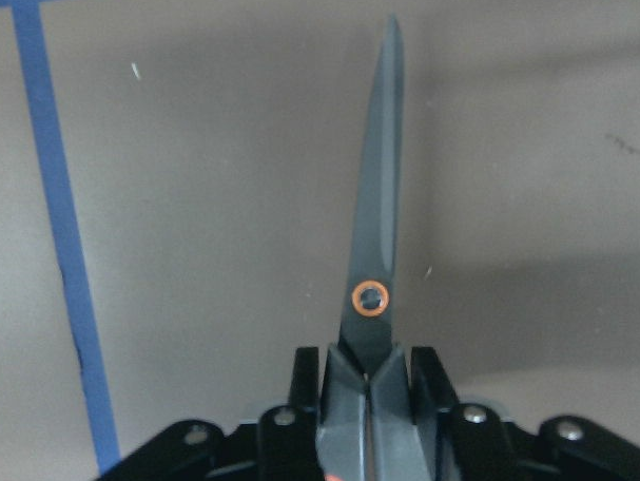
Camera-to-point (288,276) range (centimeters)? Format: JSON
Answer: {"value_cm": 17.3}
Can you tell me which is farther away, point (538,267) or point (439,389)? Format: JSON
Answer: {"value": "point (538,267)"}
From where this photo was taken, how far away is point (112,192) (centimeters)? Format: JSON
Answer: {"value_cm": 17.5}
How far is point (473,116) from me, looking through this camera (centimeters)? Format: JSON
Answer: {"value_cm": 15.9}
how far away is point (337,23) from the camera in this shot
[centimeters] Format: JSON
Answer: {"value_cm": 16.0}
